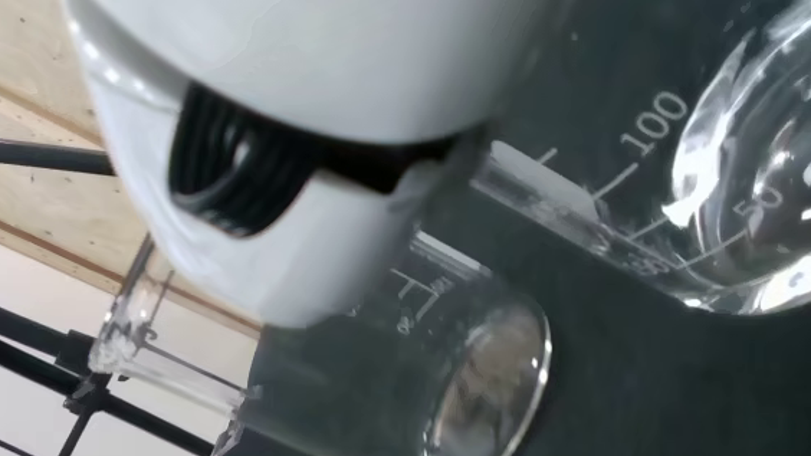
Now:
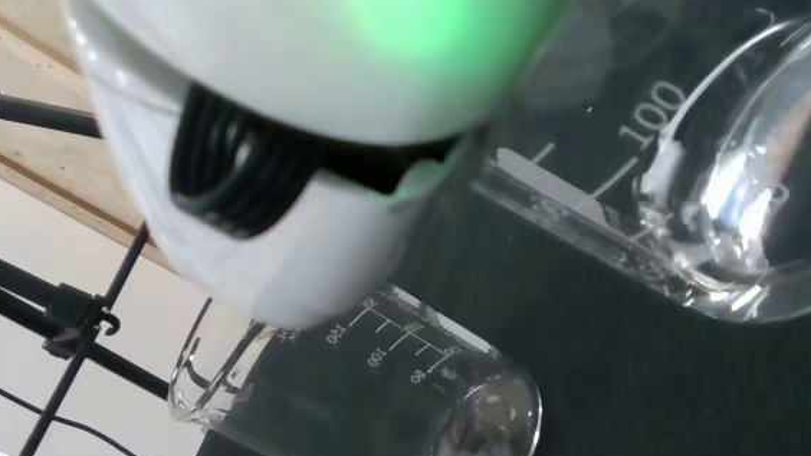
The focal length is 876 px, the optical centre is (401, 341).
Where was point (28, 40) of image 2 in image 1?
[47, 117]
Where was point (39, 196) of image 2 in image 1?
[71, 273]
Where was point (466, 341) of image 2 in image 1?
[454, 270]
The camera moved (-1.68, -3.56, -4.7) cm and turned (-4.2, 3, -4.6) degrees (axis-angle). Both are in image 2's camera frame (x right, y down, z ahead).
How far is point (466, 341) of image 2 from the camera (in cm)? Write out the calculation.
Same point in image 1: (454, 270)
Lens distortion: small
With the camera's turn undone = (454, 270) rotated by (4.2, -3, 4.6) degrees = (416, 208)
Parallax in y = 208 - 341 = -133 px
Pixels from centre = 208 - 341 = -133 px
Depth = (focal length * move down - pixels from centre * move ahead) / parallax = (876 * (-3.56) - (-133) * (-4.7)) / (-133) = (-3118.56 - 625.1) / (-133) = -3743.66 / (-133) = 28.1 cm
